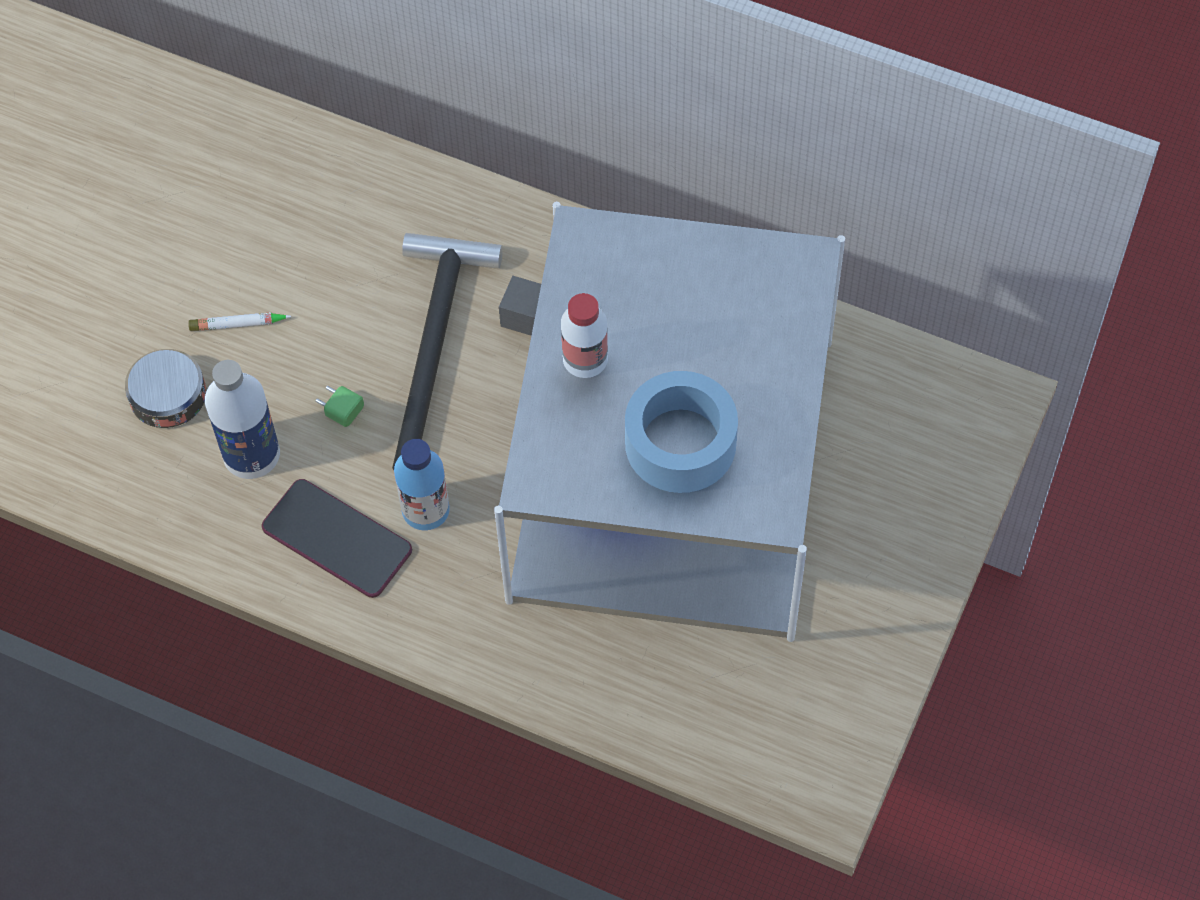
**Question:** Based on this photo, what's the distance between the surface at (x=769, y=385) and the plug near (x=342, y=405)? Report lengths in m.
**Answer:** 0.50

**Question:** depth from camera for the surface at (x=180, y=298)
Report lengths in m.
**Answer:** 2.77

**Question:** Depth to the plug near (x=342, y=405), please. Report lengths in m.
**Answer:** 2.67

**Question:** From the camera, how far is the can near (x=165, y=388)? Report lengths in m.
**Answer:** 2.67

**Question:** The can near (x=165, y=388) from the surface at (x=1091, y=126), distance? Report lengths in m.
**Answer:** 1.05

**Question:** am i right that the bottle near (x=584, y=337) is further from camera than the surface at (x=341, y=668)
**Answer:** No

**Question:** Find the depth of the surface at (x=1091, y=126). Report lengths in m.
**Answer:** 2.67

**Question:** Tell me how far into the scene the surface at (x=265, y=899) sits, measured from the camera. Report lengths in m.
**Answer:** 2.65

